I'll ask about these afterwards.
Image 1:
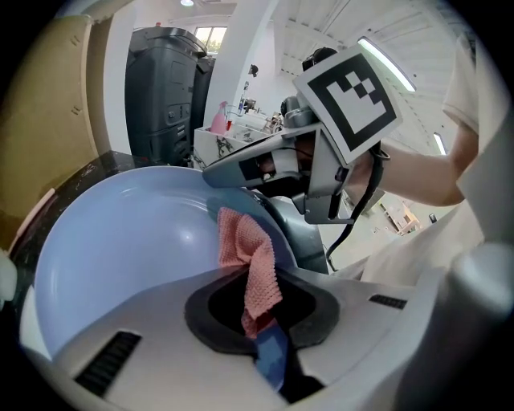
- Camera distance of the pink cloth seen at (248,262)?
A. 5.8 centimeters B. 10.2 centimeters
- B
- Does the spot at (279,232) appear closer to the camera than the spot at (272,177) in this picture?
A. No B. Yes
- A
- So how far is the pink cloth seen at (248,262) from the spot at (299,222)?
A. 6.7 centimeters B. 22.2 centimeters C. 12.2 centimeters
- C
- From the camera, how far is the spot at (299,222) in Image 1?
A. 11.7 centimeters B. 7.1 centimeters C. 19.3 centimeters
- C
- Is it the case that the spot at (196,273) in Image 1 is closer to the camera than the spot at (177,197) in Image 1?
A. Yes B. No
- A
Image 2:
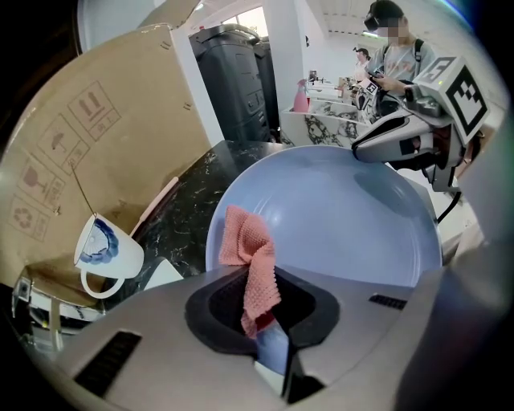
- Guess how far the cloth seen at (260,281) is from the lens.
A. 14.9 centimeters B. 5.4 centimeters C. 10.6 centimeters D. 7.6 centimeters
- D
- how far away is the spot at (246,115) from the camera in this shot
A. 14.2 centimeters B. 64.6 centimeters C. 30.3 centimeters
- B
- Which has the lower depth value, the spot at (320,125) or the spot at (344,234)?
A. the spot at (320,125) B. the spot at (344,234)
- B
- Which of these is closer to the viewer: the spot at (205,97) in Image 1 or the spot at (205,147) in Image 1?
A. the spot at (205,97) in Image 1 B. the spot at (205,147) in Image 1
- B
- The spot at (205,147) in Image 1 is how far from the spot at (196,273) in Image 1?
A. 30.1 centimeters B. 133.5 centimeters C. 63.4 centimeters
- C
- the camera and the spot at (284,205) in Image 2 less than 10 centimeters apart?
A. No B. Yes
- A
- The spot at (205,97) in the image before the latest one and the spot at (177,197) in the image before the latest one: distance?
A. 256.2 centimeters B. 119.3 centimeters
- B
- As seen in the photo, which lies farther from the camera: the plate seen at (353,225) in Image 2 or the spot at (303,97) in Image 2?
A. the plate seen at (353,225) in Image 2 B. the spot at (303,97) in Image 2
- B
